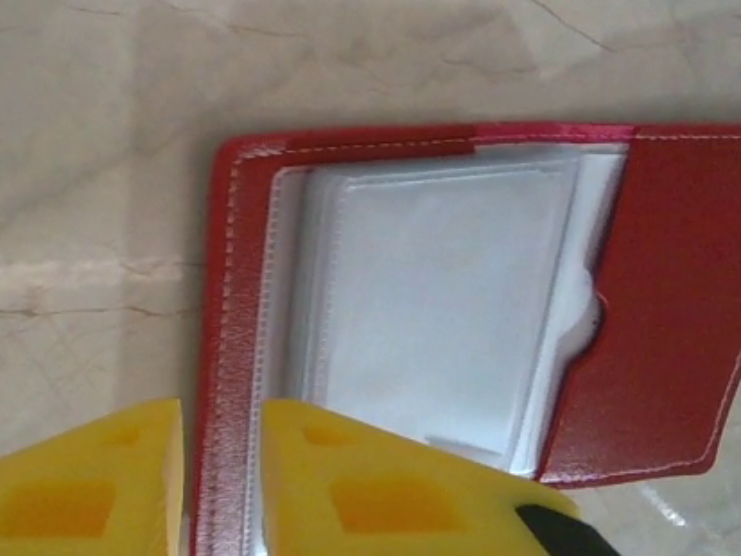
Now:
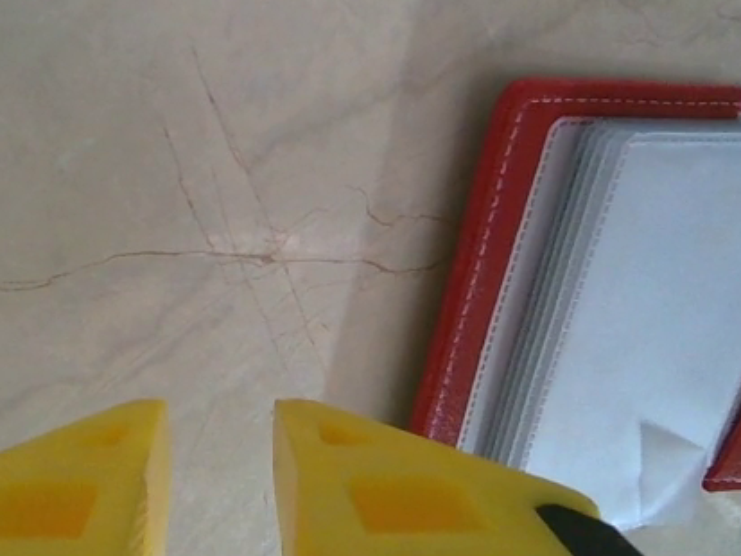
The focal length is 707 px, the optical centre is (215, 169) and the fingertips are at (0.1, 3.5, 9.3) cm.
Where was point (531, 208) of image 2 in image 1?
[272, 251]
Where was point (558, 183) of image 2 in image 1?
[295, 226]
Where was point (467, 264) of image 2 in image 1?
[214, 305]
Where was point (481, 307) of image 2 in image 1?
[241, 343]
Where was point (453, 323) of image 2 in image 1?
[213, 359]
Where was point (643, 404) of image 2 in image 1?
[427, 419]
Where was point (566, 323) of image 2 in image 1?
[320, 355]
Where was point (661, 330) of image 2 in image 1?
[429, 351]
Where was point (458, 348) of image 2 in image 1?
[225, 381]
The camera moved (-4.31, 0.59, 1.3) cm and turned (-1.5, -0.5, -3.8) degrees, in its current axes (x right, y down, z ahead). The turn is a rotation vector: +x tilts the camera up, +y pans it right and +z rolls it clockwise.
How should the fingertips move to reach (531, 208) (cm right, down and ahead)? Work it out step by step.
Match in image 1: (272, 251)
Lens distortion: small
Corrected for the turn = (272, 251) rotated by (1.5, 0.5, 3.8) degrees = (273, 236)
Shift in x = 273 - 531 = -258 px
Pixels from centre = 273 - 215 = 58 px
Depth = (focal length * move right - pixels from centre * move ahead) / shift = (707 * (-4.31) - 58 * 1.3) / (-258) = (-3047.17 - 75.4) / (-258) = -3122.57 / (-258) = 12.1 cm
Right of the camera = (x - centre x) * depth / focal length = (531 - 215) * 12.1 / 707 = 5.4 cm
Down from the camera = (y - centre y) * depth / focal length = (208 - 169) * 12.1 / 707 = 0.7 cm
From the fingertips = (right, down, depth) - fingertips = (5.4, 0.7, 12.1) - (0.1, 3.5, 9.3) = (5.3, -2.8, 2.8) cm
Would the fingertips close on that exact spot? no
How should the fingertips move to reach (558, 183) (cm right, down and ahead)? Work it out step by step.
Match in image 1: (295, 226)
Lens distortion: small
Corrected for the turn = (295, 226) rotated by (1.5, 0.5, 3.8) degrees = (298, 213)
Shift in x = 298 - 558 = -260 px
Pixels from centre = 298 - 215 = 83 px
Depth = (focal length * move right - pixels from centre * move ahead) / shift = (707 * (-4.31) - 83 * 1.3) / (-260) = (-3047.17 - 107.9) / (-260) = -3155.07 / (-260) = 12.1 cm
Right of the camera = (x - centre x) * depth / focal length = (558 - 215) * 12.1 / 707 = 5.9 cm
Down from the camera = (y - centre y) * depth / focal length = (183 - 169) * 12.1 / 707 = 0.2 cm
From the fingertips = (right, down, depth) - fingertips = (5.9, 0.2, 12.1) - (0.1, 3.5, 9.3) = (5.8, -3.3, 2.8) cm
Would the fingertips close on that exact spot? no
